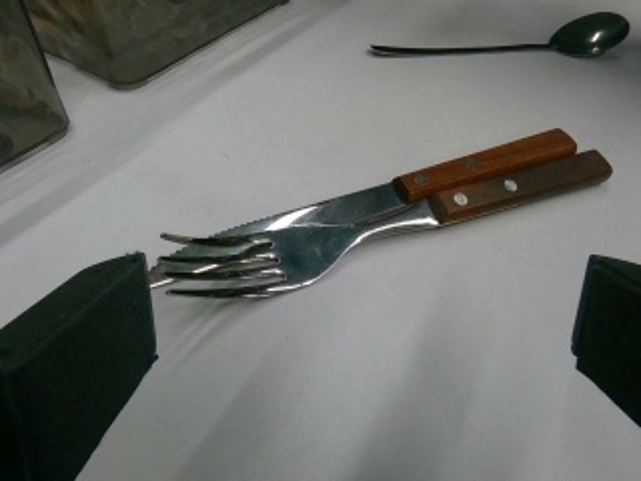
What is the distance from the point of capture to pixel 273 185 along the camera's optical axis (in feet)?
0.60

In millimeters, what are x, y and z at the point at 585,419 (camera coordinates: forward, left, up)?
(133, -83, -56)

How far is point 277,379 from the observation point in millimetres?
131

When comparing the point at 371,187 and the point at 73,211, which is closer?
the point at 73,211

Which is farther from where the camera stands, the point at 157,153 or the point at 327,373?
the point at 157,153

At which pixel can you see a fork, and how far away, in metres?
(301, 249), 0.158 metres

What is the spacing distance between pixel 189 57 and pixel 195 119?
0.179 feet

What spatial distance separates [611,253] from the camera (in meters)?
0.18

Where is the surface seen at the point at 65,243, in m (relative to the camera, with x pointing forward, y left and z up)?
(0.153, 0.090, -0.001)

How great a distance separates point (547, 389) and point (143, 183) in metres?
0.17

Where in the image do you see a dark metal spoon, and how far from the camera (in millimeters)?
[591, 35], 281 millimeters

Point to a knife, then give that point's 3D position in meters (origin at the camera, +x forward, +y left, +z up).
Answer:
[459,171], at (0.183, -0.059, 0.029)

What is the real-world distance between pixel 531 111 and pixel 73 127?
0.764ft

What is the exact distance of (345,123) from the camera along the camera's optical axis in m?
0.21

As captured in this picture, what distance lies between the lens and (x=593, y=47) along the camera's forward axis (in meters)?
0.28

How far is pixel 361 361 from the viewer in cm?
13.8

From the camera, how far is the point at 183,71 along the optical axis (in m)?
0.23

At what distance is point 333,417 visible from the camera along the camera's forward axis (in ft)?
0.41

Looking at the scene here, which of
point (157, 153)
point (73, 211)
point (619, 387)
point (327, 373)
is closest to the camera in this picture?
point (619, 387)

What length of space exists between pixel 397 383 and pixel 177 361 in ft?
0.22
